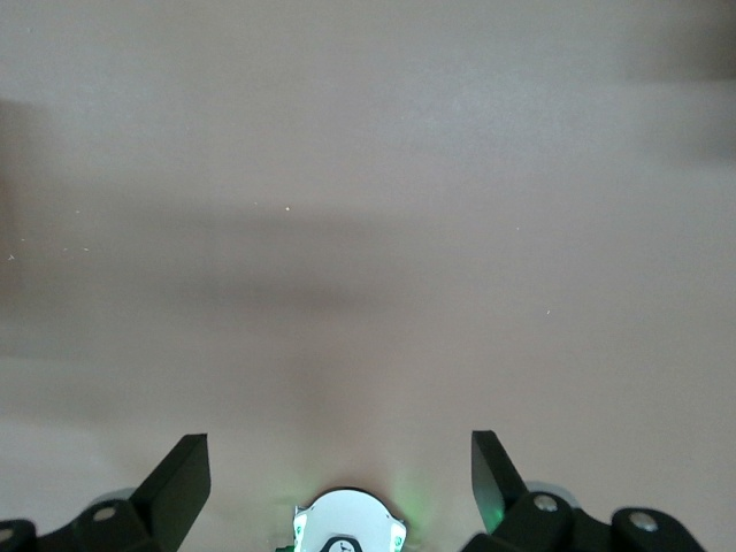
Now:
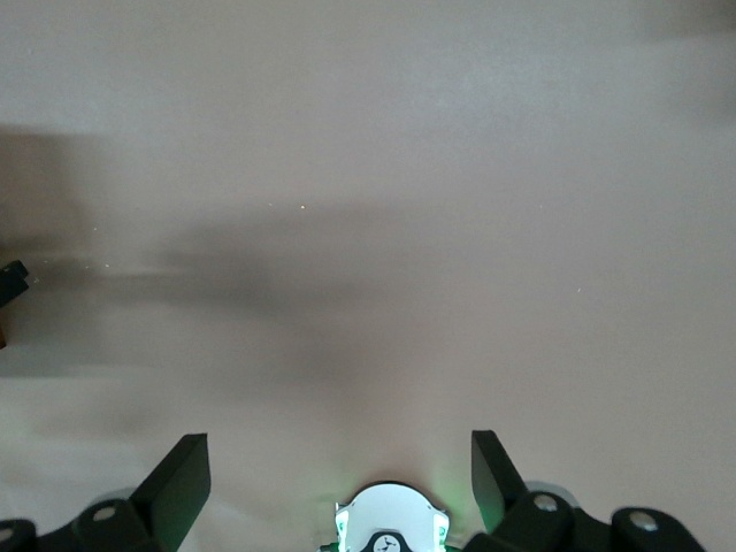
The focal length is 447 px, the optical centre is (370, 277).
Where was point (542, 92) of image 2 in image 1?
[526, 120]
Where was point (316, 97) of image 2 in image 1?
[310, 103]
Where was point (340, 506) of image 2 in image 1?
[300, 510]
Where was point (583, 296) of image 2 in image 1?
[552, 318]
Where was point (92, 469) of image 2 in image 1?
[49, 455]
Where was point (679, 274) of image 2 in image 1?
[643, 305]
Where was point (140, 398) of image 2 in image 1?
[107, 385]
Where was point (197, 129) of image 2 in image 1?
[190, 123]
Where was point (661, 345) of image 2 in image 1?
[623, 372]
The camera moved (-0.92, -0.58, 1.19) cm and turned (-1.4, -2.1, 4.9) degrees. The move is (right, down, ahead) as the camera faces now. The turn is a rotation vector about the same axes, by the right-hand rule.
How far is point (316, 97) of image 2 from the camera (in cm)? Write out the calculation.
Same point in image 1: (310, 103)
Lens distortion: small
With the camera's turn undone = (310, 103) rotated by (1.4, 2.1, -4.9) degrees = (311, 96)
Disparity in x = 311 - 316 = -5 px, too small to triangulate
Depth by eye ≈ 55.9 cm
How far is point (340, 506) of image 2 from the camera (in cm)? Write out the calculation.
Same point in image 1: (300, 510)
Lens distortion: small
With the camera's turn undone = (300, 510) rotated by (1.4, 2.1, -4.9) degrees = (337, 500)
Disparity in y = 500 - 506 = -6 px, too small to triangulate
Depth by eye ≈ 75.4 cm
